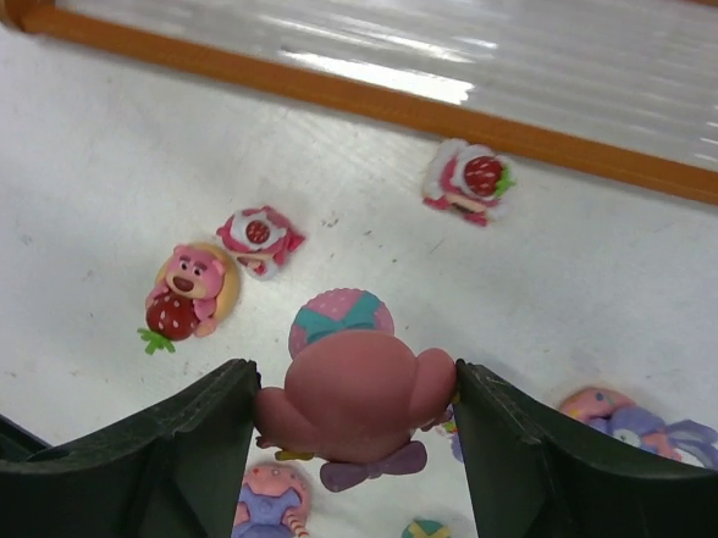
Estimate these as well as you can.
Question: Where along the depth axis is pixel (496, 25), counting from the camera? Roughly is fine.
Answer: About 291 mm.

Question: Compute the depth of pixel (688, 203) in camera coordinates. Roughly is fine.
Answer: 300 mm from the camera.

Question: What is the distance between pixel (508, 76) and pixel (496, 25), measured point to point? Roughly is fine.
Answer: I'd say 31 mm.

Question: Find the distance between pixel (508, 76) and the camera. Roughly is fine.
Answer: Its depth is about 295 mm.

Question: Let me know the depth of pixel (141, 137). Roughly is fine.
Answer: I'd estimate 321 mm.

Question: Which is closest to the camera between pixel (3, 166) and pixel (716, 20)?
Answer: I'd say pixel (716, 20).

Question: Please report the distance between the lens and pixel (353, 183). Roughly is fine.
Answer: Pixel (353, 183) sits about 315 mm away.

